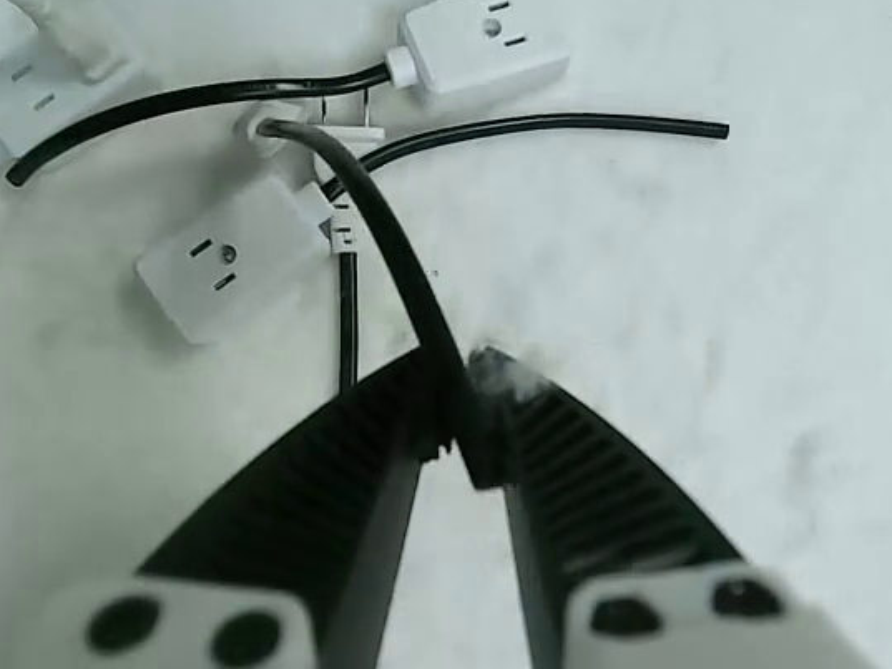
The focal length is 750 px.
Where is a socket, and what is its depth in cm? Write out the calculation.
Pixel: (233, 261)
Edges: (163, 310), (322, 196)
Apparent size = sqrt((322 - 163)^2 + (310 - 196)^2) = 196 px
Real size ≈ 5.4 cm
Distance from the camera = focal length * real size / apparent size = 750 * 5.4 / 196 = 20.7 cm
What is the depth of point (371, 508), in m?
0.09
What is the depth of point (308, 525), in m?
0.09
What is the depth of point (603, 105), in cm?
24.1
